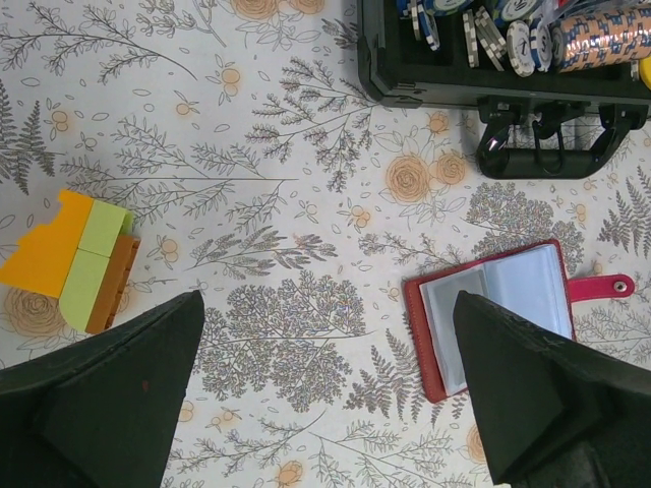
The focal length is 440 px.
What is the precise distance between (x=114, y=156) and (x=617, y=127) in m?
0.397

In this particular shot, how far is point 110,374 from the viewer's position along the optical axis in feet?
0.289

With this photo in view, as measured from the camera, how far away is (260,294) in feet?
1.068

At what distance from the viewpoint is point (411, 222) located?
35.7 centimetres

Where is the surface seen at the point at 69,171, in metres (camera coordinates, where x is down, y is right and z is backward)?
(-0.048, -0.170, -0.294)

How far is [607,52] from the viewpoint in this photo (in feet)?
1.051

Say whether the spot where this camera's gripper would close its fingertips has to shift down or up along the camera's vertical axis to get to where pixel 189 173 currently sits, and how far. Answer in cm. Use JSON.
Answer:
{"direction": "up", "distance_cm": 7.0}

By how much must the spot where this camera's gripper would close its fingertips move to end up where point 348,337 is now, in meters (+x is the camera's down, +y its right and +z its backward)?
(0.053, 0.016, -0.194)

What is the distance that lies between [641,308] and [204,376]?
415mm

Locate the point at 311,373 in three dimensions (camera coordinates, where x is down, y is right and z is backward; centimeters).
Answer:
(10.0, -1.0, -33.5)

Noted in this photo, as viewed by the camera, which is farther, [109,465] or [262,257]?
[262,257]

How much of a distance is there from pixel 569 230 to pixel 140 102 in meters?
0.376

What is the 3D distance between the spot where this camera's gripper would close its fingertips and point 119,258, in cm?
18.1

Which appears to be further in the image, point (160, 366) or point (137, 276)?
point (137, 276)

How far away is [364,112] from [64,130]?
0.699ft

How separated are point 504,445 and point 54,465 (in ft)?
0.314

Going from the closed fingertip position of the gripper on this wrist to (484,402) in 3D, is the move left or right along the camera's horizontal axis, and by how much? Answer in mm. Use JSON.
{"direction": "right", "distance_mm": 42}

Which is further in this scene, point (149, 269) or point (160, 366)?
point (149, 269)

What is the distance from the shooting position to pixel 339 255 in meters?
0.341

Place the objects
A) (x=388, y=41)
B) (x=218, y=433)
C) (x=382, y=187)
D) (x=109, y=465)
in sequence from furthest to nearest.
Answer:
(x=382, y=187), (x=218, y=433), (x=388, y=41), (x=109, y=465)

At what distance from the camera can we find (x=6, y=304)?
284 millimetres

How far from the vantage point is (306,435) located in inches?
13.16

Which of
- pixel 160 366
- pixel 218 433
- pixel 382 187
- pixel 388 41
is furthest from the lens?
pixel 382 187

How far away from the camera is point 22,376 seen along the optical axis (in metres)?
0.077

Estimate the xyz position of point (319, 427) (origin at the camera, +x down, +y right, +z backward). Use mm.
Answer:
(142, -4, -337)

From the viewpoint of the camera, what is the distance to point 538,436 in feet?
0.288

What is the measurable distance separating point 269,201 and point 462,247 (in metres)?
0.167
